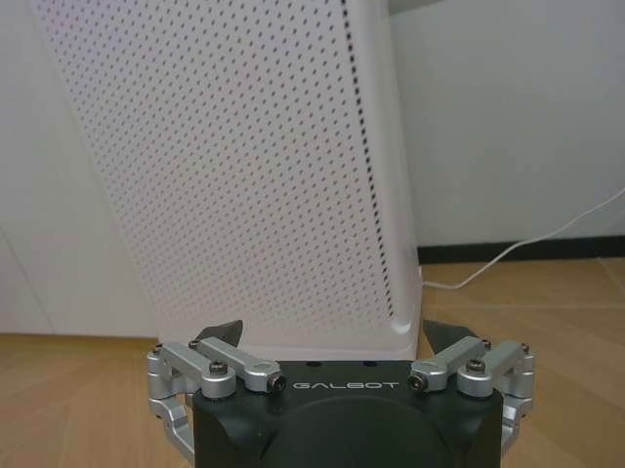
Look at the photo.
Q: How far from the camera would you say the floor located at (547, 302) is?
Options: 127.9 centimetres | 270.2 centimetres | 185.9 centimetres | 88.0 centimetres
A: 88.0 centimetres
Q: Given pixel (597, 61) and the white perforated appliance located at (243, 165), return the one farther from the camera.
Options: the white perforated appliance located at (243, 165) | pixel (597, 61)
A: pixel (597, 61)
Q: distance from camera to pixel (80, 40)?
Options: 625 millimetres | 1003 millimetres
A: 625 millimetres
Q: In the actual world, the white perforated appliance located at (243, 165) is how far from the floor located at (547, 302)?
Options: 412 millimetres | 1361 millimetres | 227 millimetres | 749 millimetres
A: 749 millimetres
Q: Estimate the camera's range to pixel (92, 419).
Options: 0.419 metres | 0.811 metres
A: 0.811 metres
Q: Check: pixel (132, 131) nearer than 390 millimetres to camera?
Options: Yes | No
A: No
